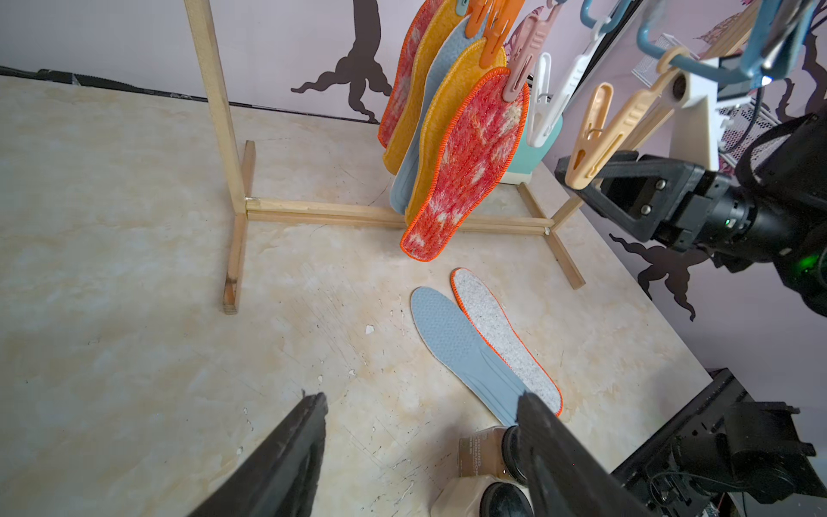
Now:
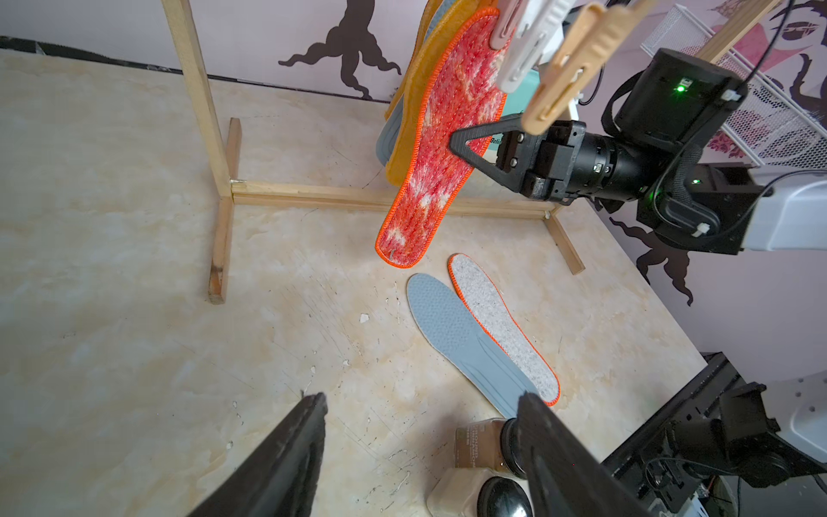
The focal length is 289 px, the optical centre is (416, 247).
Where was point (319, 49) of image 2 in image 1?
[329, 77]
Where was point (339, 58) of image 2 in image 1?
[347, 85]
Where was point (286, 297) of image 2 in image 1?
[295, 309]
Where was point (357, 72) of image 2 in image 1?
[364, 98]
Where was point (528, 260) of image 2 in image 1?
[529, 275]
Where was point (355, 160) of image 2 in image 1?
[361, 179]
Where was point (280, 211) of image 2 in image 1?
[290, 227]
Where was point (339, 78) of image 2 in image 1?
[347, 103]
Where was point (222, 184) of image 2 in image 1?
[237, 201]
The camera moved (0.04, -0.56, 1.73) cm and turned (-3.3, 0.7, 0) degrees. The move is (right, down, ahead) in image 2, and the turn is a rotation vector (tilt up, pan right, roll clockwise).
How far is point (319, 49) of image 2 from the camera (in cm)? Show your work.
In image 1: (329, 77)
Lens distortion: small, but non-square pixels can throw off triangulation
Depth by eye ≈ 55.3 cm
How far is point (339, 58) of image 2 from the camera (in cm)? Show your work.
In image 1: (347, 85)
Lens distortion: small, but non-square pixels can throw off triangulation
Depth by eye ≈ 58.2 cm
